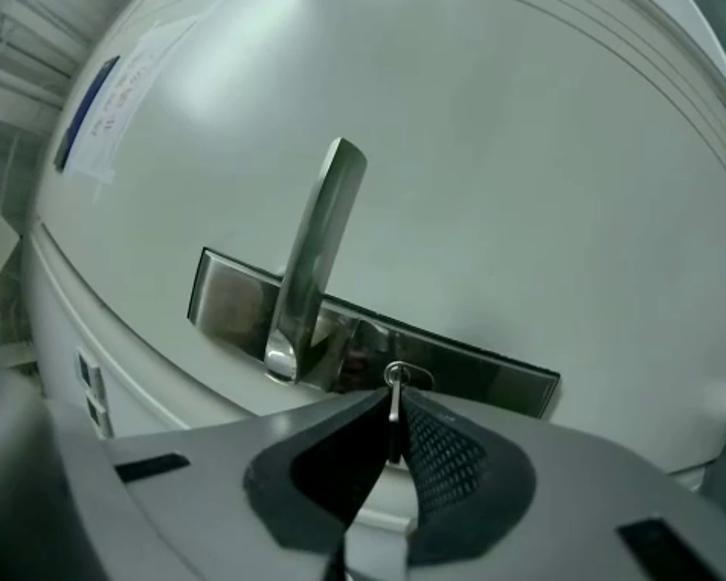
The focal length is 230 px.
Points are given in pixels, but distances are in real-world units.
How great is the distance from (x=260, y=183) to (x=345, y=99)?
0.104 meters

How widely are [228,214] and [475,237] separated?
20.7 centimetres

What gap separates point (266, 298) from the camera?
17.4cm

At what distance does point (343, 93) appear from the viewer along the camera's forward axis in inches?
6.54

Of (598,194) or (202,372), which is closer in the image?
(598,194)

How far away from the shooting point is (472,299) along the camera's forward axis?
0.513 ft

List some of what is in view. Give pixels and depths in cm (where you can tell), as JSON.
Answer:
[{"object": "key", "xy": [395, 406]}, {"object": "round keyhole", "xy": [403, 374], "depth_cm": 15.8}, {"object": "lever handle", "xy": [314, 253], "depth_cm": 11.0}]

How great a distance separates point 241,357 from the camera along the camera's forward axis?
7.55 inches

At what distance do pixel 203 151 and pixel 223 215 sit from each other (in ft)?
0.265

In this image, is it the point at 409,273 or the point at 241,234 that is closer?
the point at 409,273

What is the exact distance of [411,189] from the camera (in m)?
0.161

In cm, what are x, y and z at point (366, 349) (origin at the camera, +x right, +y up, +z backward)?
(0.2, -4.2, -16.1)

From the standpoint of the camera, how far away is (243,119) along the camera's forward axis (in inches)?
7.22

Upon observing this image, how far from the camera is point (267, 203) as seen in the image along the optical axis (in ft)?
0.593

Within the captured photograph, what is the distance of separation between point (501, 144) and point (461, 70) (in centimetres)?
8.7

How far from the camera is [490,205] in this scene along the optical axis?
15.1cm

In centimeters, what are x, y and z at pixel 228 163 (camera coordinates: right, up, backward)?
(-12.9, 11.4, -18.7)

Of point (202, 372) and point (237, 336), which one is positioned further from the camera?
point (202, 372)
